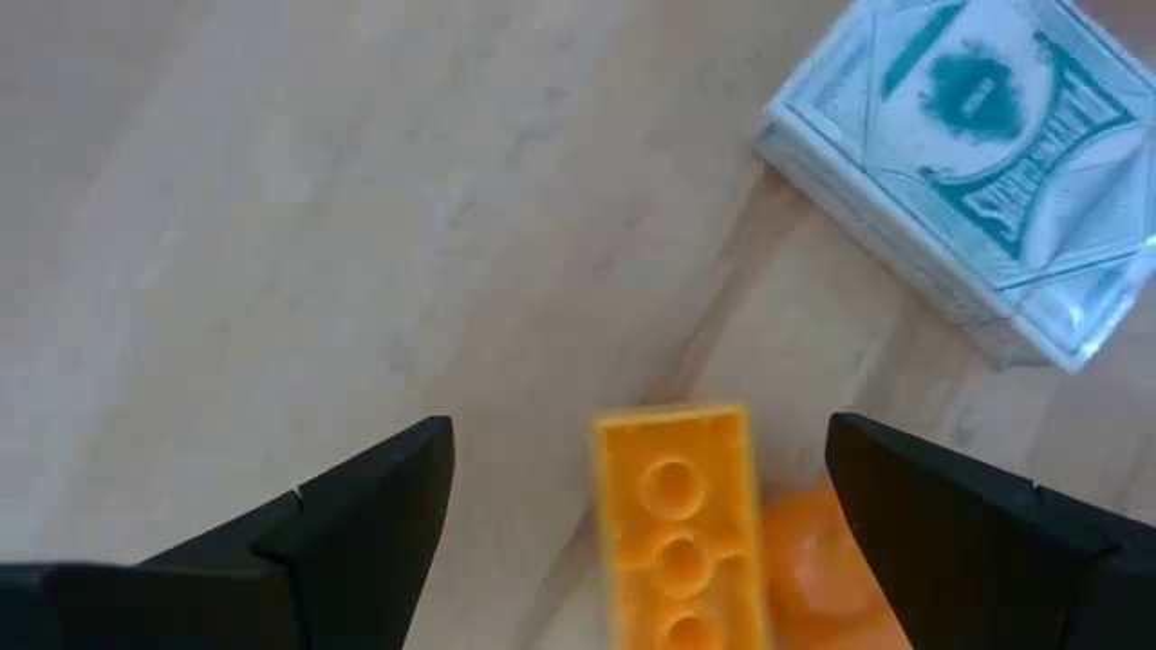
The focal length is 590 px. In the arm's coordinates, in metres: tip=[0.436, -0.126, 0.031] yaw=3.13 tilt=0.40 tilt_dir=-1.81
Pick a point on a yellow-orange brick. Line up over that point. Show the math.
Yellow-orange brick: pixel (678, 524)
Where the gripper would land: (626, 425)
Offset right in the picture ≈ 0.011 m
Offset up in the picture ≈ -0.021 m
Picture right, in the arm's axes = (cos(yaw), sin(yaw)) = (cos(3.13), sin(3.13)) = (-1.000, 0.012)
Picture up, in the arm's axes = (-sin(yaw), cos(yaw)) = (-0.012, -1.000)
Move = offset right × picture right + offset up × picture up = 0.011 × (-1.000, 0.012) + (-0.021) × (-0.012, -1.000) = (-0.011, 0.021) m
Target = tip + move = (0.436, -0.126) + (-0.011, 0.021) = (0.425, -0.105) m
Distance to move = √((-0.011)² + 0.021²) = 0.024 m
Lined up already (within 0.02 m)? 0.024 ≥ 0.02, so no
